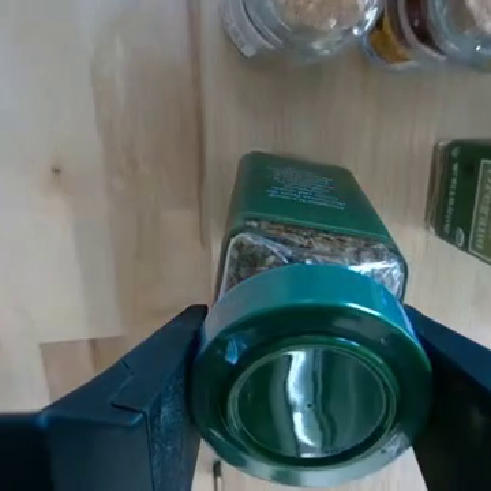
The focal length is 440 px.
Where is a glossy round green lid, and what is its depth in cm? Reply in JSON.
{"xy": [311, 388], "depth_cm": 7.7}
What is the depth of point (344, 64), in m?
0.170
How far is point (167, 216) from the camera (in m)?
0.222
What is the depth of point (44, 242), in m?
0.215
